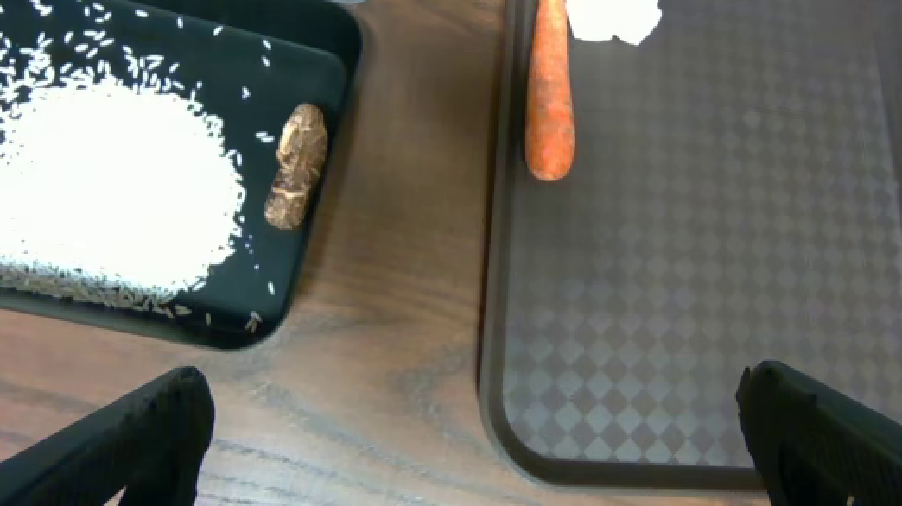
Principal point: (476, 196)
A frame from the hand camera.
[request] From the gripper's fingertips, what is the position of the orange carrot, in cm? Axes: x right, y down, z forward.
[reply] 4.3, -6.5, 22.1
